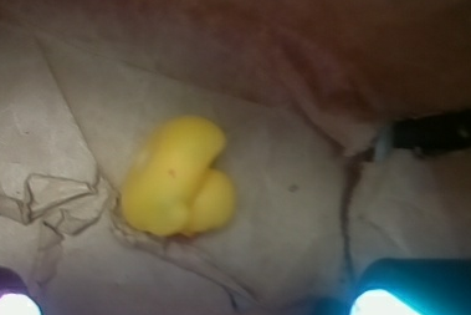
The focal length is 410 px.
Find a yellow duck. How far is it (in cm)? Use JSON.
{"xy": [174, 193], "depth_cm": 9.6}
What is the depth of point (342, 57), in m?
0.12
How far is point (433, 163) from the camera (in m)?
0.11
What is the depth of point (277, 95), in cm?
13.3
